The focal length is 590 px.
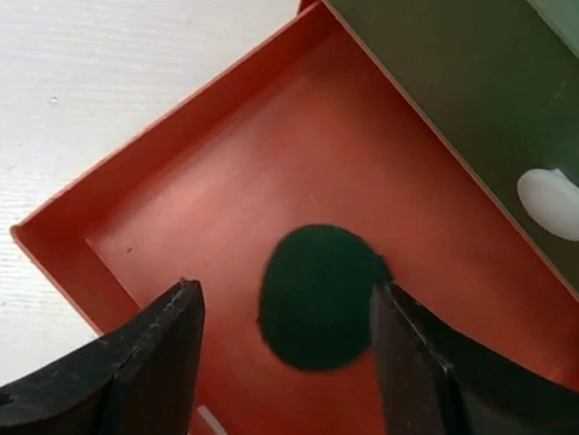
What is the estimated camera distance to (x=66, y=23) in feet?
1.04

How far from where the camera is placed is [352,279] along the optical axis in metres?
0.24

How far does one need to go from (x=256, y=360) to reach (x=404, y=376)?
14.2cm

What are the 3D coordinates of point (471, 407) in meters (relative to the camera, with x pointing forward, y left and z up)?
(0.068, -0.021, -0.022)

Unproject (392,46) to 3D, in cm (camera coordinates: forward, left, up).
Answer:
(16.5, -2.9, 4.8)

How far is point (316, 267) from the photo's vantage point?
24.2cm

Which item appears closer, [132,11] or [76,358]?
[76,358]

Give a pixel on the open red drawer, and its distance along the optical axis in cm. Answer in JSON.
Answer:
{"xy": [186, 198], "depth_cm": 24.1}

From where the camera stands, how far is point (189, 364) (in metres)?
0.13

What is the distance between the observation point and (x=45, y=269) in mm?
179

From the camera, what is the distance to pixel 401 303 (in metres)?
0.12

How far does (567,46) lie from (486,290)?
6.10 inches

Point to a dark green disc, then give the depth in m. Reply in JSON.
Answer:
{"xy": [318, 299], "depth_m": 0.240}

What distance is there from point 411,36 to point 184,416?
10.9 centimetres

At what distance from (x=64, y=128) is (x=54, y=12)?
6.5cm

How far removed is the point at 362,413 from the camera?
242mm

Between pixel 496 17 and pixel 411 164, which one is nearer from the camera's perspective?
pixel 496 17

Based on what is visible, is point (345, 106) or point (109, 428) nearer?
point (109, 428)

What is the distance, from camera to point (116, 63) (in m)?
0.32
